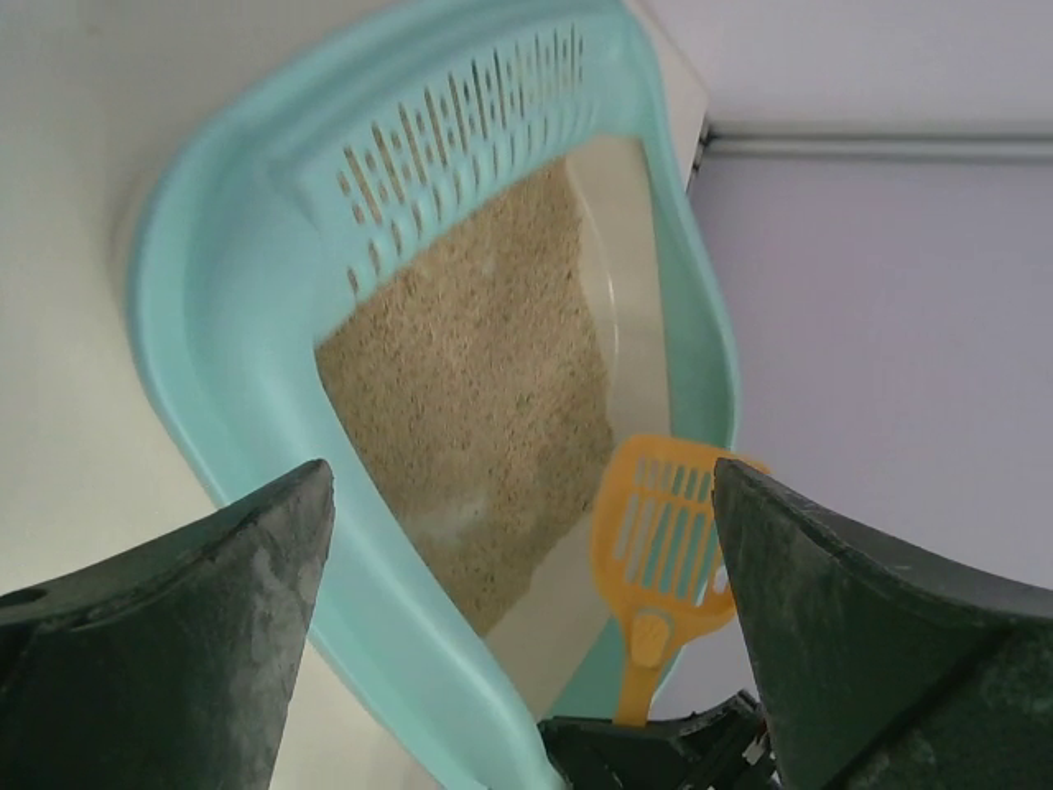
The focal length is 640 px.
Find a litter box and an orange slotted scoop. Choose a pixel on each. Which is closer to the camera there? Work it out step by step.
Litter box: pixel (364, 148), depth ≈ 23.0 cm
Orange slotted scoop: pixel (655, 550), depth ≈ 39.2 cm
Comparison: 23.0 < 39.2
Closer to the camera: litter box
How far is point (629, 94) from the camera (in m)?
0.359
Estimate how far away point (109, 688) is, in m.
0.070
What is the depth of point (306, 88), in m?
0.217
